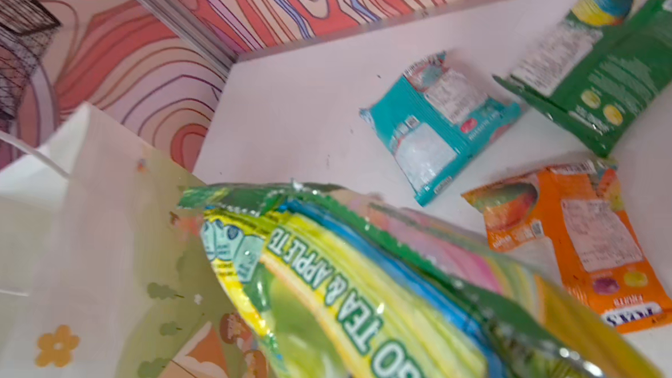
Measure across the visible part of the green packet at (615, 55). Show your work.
Real span ≈ 12.2 cm
Opposite edges: (570, 10), (656, 96)
Apparent span = √((656 − 570)² + (96 − 10)²) = 122 px
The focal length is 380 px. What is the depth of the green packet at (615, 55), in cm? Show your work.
Depth = focal length × real span / apparent span = 380 × 12.2 / 122 = 38.0 cm
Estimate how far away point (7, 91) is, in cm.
52.1
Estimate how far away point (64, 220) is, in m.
0.272
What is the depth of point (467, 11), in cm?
51.2
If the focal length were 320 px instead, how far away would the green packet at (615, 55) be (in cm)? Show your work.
Depth = focal length × real span / apparent span = 320 × 12.2 / 122 = 32.0 cm
